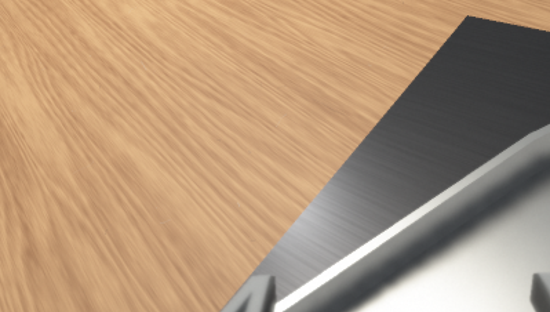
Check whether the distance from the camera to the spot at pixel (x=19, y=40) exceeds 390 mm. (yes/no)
Yes
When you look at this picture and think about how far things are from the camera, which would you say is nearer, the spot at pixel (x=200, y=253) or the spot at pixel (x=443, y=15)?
spot at pixel (x=200, y=253)
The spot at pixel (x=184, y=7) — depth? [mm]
479
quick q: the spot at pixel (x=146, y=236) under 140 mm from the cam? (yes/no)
No
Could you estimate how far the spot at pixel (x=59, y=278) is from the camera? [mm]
316
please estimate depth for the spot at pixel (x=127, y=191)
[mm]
344
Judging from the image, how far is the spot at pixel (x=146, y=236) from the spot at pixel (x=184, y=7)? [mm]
241
